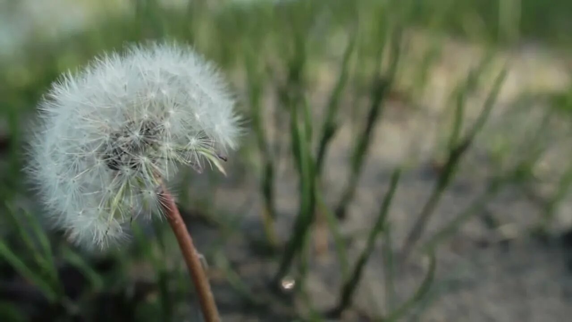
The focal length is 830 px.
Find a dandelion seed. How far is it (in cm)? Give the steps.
Pixel: (126, 136)
Opposite edges: (44, 203), (212, 65)
Apparent span = √((212 − 44)² + (203 − 65)²) = 217 px
Physical span ≈ 4.0 cm
Distance = focal length × physical span ÷ apparent span = 830 × 4.0 ÷ 217 = 15.3 cm
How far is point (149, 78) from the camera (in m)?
0.156
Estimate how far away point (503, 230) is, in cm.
21.4
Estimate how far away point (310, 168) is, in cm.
17.4
